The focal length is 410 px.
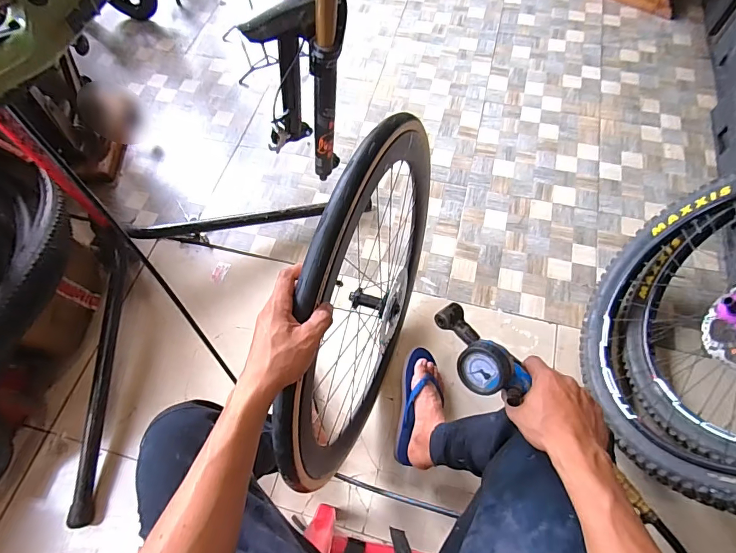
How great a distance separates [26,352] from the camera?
3.376 ft

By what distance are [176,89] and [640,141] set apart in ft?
5.391

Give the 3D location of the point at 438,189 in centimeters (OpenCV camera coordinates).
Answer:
(22.2, -27.4, 130.5)

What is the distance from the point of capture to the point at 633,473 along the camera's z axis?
3.192 feet

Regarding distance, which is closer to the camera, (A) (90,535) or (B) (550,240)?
(A) (90,535)

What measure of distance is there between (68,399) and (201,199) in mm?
658

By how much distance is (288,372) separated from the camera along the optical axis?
1.381 feet

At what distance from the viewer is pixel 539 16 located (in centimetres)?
166.1

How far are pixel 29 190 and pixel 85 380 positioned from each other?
501mm

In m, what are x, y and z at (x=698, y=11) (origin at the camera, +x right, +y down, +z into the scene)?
(1.321, -1.061, 1.648)

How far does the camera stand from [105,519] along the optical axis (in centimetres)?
95.3

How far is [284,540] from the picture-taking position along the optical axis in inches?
18.94

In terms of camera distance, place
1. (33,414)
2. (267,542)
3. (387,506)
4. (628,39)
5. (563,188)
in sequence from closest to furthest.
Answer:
(267,542) < (387,506) < (33,414) < (563,188) < (628,39)

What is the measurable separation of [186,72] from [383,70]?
2.480 feet

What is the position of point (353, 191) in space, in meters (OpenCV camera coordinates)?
(-0.017, -0.102, 0.492)

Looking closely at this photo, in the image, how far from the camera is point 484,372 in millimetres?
508

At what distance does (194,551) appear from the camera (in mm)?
339

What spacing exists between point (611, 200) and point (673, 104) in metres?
0.510

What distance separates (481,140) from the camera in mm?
1385

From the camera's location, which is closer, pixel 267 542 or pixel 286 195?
pixel 267 542

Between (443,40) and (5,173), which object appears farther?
(443,40)

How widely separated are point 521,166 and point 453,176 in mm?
223

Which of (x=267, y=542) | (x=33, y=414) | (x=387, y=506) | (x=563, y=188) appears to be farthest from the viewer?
(x=563, y=188)
